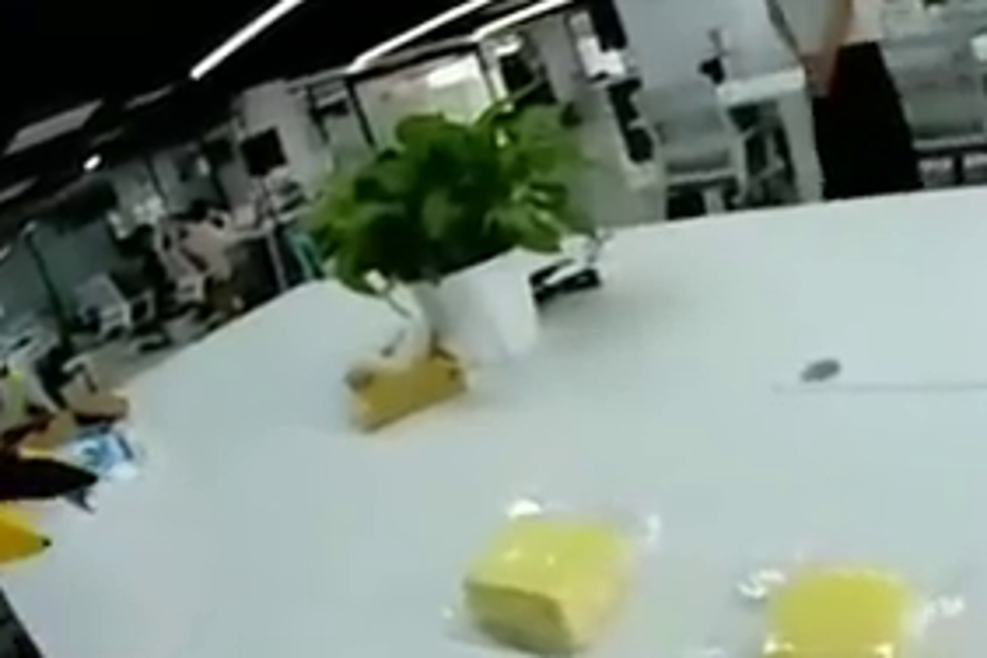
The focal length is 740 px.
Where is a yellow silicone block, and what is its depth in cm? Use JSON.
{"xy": [551, 579], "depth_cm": 43.3}
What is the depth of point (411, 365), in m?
0.87
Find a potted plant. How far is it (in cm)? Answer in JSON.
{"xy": [442, 218], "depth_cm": 80.6}
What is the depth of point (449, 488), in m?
0.68
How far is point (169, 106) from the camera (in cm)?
568.1
